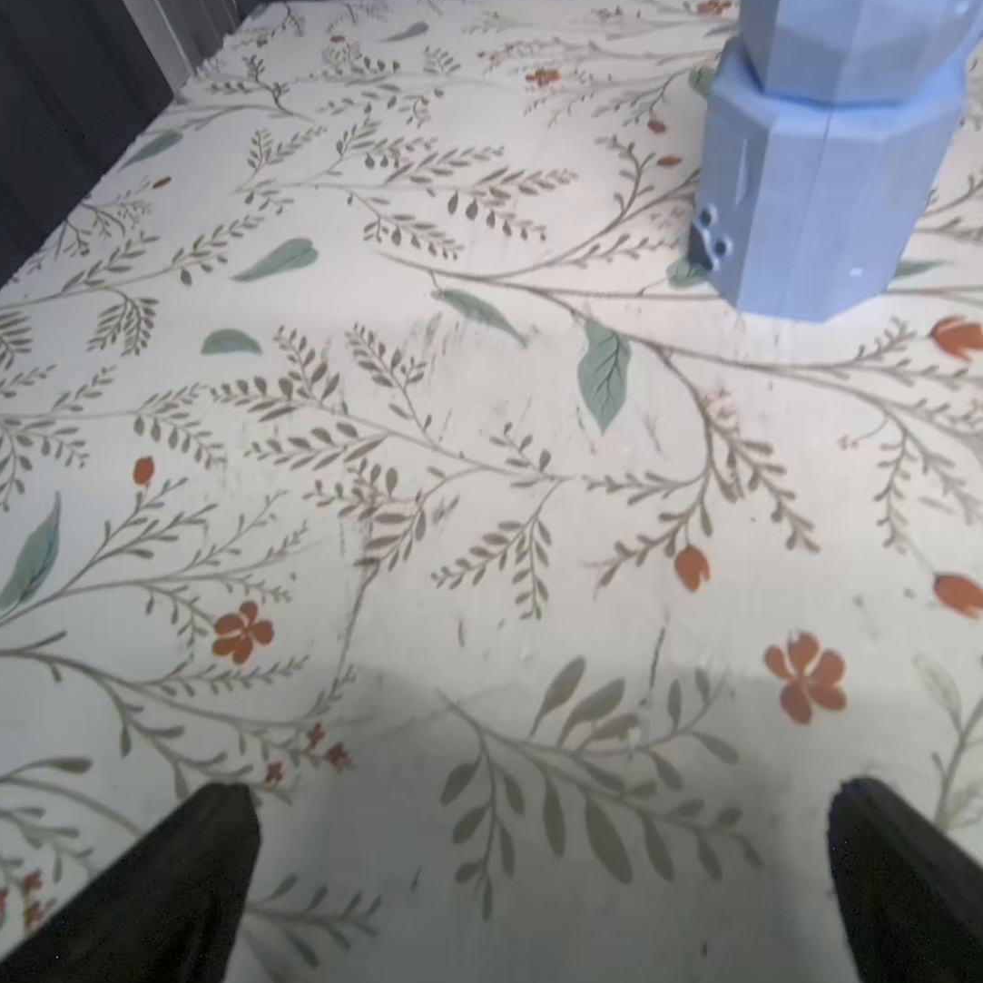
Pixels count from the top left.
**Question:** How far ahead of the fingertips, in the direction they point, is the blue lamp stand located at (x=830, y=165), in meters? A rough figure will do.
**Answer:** 0.10

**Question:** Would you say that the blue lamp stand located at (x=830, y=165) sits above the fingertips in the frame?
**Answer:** yes

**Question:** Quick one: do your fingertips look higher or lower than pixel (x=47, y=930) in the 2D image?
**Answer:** higher

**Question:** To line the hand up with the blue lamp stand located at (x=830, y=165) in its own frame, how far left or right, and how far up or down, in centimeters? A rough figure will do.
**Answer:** right by 7 / up by 8

